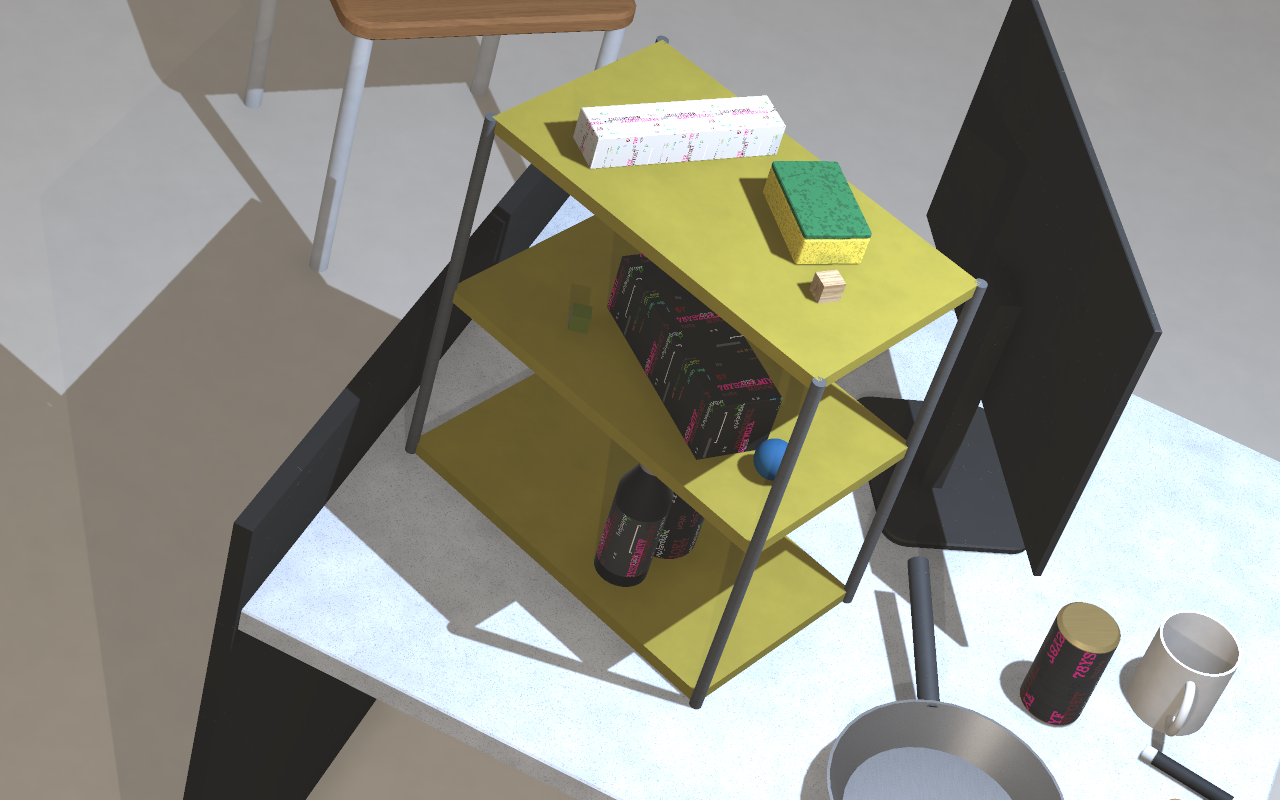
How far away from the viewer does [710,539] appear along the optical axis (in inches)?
107.25

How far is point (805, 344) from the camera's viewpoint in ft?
7.584

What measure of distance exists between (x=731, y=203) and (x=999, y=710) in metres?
0.614

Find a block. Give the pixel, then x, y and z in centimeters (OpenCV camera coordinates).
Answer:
[580, 318], at (-5.8, -7.9, 256.8)

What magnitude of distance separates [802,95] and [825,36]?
0.631ft

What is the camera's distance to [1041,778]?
256.4 centimetres

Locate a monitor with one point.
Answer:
[1030,321]

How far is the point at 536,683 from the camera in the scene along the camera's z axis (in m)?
2.552

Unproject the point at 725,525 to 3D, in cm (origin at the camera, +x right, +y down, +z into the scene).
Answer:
(7.9, 11.6, 244.2)

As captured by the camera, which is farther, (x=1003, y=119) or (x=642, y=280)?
(x=1003, y=119)

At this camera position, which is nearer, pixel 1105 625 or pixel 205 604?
pixel 1105 625

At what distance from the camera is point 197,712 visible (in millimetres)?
3277

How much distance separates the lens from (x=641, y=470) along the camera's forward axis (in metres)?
2.565

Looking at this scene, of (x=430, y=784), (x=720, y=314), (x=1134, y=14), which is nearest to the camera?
(x=720, y=314)

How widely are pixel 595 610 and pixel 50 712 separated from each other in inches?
36.07

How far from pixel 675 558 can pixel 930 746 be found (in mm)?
321

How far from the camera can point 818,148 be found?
14.454 feet

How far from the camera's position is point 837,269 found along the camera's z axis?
239.6 cm

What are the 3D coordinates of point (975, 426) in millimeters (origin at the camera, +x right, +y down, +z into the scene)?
(375, 30, 2952)
